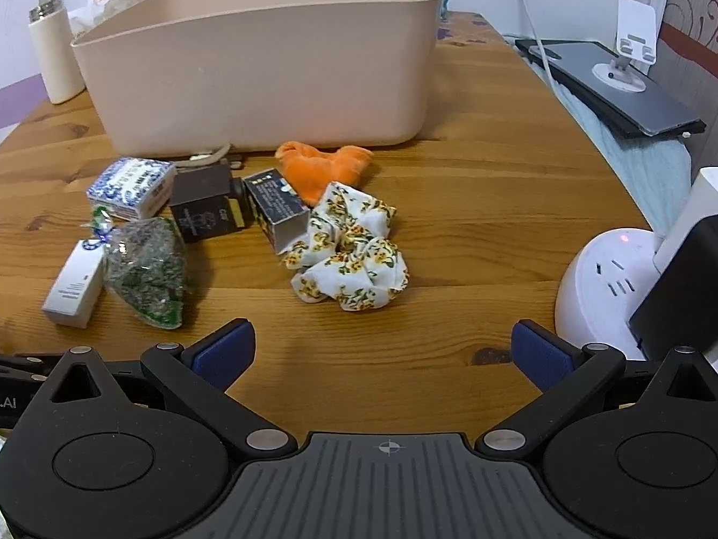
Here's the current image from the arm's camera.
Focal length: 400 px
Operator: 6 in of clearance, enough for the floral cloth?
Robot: Yes
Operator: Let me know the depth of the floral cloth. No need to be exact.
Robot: I'd estimate 8 in.
